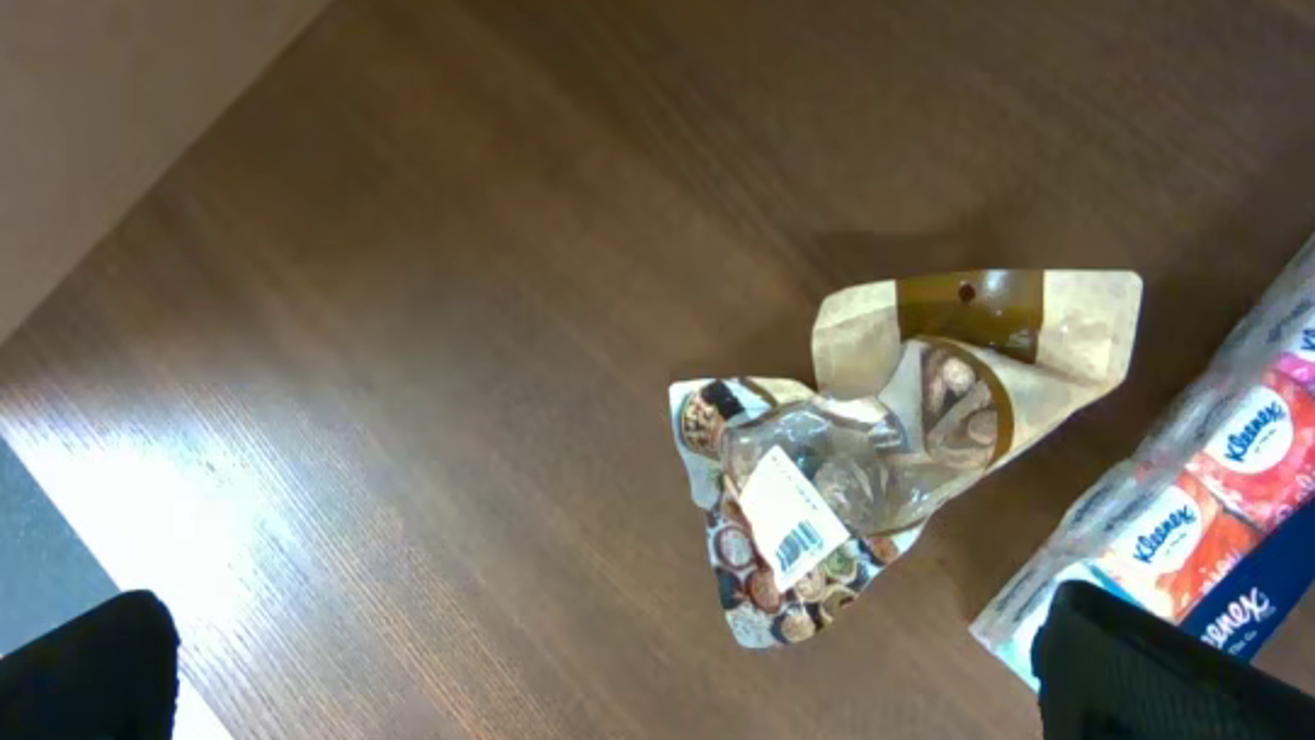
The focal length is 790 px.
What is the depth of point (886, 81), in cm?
42.8
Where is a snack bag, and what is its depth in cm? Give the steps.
Location: (961, 355)
Endpoints: (710, 528), (1138, 284)
Size in the image = sqrt((1138 - 710)^2 + (528 - 284)^2) = 493 px
Actual size: about 20.4 cm
Distance from the camera = focal length * actual size / size in the image = 790 * 20.4 / 493 = 32.7 cm
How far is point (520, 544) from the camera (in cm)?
41.0
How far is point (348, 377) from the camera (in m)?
0.44
